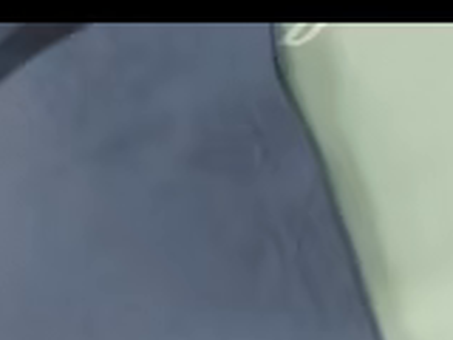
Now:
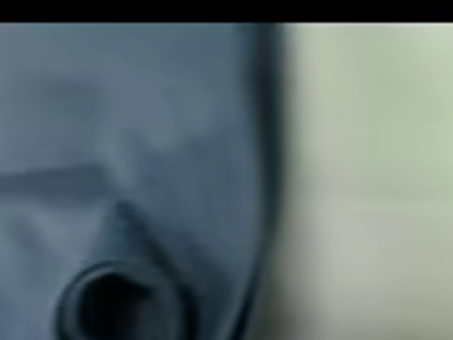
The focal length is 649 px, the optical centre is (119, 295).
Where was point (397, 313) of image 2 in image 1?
out of view
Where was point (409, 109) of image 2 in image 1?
out of view
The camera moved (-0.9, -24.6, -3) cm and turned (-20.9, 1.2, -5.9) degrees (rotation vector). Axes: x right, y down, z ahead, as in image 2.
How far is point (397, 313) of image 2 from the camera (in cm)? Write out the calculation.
Match in image 1: out of view, so can't triangulate
Estimated depth ≈ 13.7 cm
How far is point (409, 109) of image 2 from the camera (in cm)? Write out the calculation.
Match in image 1: out of view, so can't triangulate
Estimated depth ≈ 11.7 cm
